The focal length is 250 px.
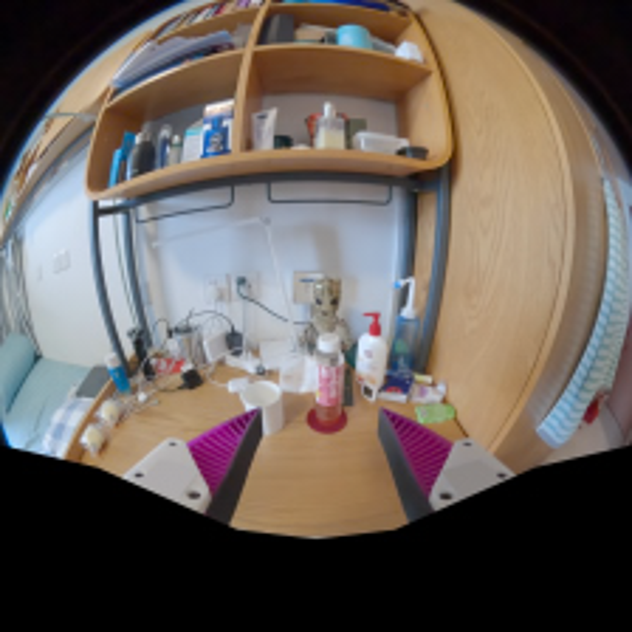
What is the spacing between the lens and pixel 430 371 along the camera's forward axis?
1.954 feet

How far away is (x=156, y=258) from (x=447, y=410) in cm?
89.8

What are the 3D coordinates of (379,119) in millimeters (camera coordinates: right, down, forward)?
(177, -551, 513)

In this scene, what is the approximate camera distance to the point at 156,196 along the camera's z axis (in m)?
0.45

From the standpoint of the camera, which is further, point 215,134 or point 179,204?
point 179,204

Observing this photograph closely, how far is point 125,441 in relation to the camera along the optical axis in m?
0.36

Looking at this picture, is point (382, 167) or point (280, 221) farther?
point (280, 221)

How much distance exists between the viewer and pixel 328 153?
349 mm

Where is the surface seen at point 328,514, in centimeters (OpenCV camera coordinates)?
(1.9, 31.1, 28.7)

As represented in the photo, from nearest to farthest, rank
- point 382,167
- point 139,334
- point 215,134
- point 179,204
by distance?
point 215,134 → point 382,167 → point 139,334 → point 179,204

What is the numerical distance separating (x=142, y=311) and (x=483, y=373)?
3.096ft

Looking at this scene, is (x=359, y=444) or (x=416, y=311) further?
(x=416, y=311)

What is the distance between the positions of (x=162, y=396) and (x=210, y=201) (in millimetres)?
543

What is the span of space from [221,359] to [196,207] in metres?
0.45

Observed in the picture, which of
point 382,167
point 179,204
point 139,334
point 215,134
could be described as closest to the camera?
point 215,134

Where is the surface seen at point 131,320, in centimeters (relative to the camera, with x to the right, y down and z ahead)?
(-64.1, 1.8, 67.3)

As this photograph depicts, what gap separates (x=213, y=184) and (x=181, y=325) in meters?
0.39

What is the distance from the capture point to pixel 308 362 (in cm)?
57.7

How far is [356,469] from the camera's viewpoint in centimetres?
37.2

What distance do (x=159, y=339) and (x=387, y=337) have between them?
77.6 centimetres

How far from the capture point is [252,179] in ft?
1.55

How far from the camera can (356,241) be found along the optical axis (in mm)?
678

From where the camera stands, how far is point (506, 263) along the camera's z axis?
31.3cm
